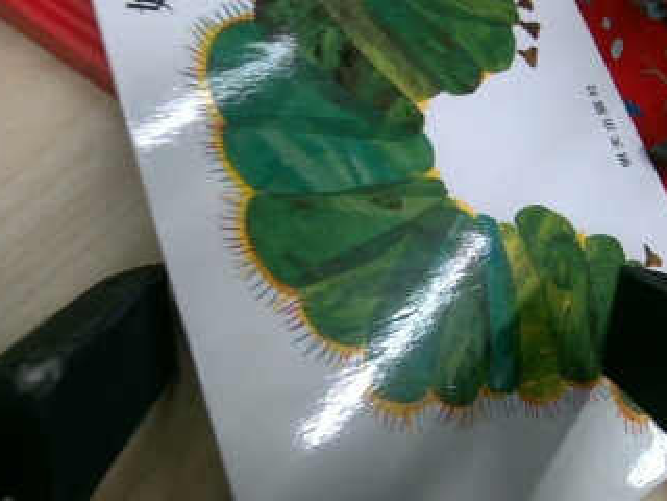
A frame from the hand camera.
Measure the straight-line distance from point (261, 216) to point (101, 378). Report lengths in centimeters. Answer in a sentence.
My estimate is 3.5 cm.
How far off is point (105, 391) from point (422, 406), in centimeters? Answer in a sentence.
The distance is about 5.0 cm.
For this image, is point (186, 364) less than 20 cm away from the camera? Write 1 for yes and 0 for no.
1
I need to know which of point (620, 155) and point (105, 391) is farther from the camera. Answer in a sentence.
That would be point (620, 155).
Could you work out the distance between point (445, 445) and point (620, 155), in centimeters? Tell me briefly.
Roughly 9.7 cm.
